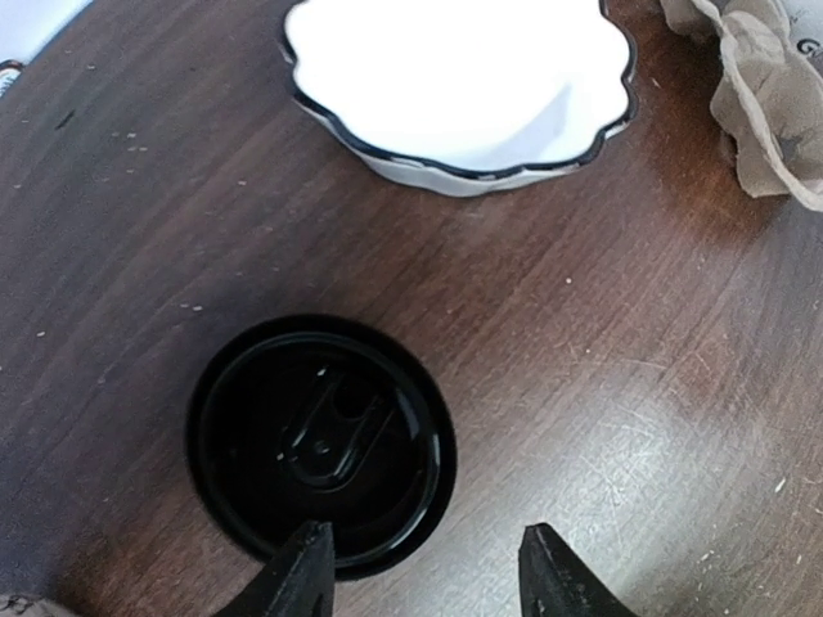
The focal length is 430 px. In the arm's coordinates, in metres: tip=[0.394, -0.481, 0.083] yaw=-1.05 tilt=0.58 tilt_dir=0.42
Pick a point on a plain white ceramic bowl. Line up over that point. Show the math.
Plain white ceramic bowl: at (461, 97)
Where the gripper would land: (419, 503)
Error right in the picture ≈ 0.017 m
Error up in the picture ≈ 0.160 m
Picture right, in the arm's axes = (cos(yaw), sin(yaw)) = (cos(-1.05), sin(-1.05)) = (0.498, -0.867)
Picture up, in the arm's axes = (-sin(yaw), cos(yaw)) = (0.867, 0.498)
Move = error right × picture right + error up × picture up = 0.017 × (0.498, -0.867) + 0.160 × (0.867, 0.498) = (0.147, 0.065) m
New position = tip + move = (0.394, -0.481) + (0.147, 0.065) = (0.541, -0.416) m
Length of the move = √(0.147² + 0.065²) = 0.161 m
Already lined up (within 0.02 m)? 0.161 ≥ 0.02, so no
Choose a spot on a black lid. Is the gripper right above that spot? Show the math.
Black lid: at (318, 423)
Where the gripper would land: (419, 503)
Error right in the picture ≈ -0.035 m
Error up in the picture ≈ 0.025 m
Picture right, in the arm's axes = (cos(yaw), sin(yaw)) = (cos(-1.05), sin(-1.05)) = (0.498, -0.867)
Picture up, in the arm's axes = (-sin(yaw), cos(yaw)) = (0.867, 0.498)
Move = error right × picture right + error up × picture up = -0.035 × (0.498, -0.867) + 0.025 × (0.867, 0.498) = (0.004, 0.043) m
New position = tip + move = (0.394, -0.481) + (0.004, 0.043) = (0.398, -0.438) m
Length of the move = √(0.004² + 0.043²) = 0.043 m
Lined up (within 0.02 m)? 0.043 ≥ 0.02, so no
